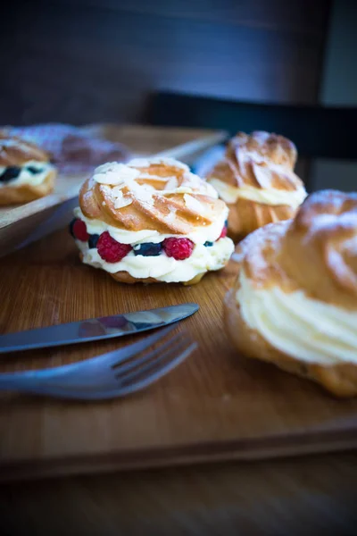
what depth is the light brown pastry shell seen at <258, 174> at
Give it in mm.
396 mm
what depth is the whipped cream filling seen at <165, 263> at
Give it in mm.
349 mm
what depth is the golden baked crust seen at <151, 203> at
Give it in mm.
346 mm
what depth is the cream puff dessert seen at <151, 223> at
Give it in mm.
342 mm
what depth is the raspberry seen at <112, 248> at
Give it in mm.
348 mm
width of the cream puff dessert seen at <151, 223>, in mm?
84 mm
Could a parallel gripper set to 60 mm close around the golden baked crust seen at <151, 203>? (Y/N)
N
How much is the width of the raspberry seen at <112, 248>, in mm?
16 mm
